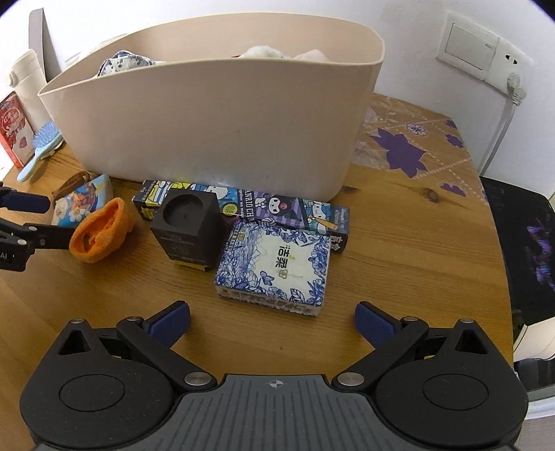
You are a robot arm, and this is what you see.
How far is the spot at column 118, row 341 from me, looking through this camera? Roughly 7.6 cm.
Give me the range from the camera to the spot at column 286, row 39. Around 23.4 cm.
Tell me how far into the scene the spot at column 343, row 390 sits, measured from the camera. The camera is 5.4 cm from the spot at column 343, row 390.
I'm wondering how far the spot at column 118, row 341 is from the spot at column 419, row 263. They're about 20.0 cm apart.
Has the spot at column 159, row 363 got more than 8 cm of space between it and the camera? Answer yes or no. no
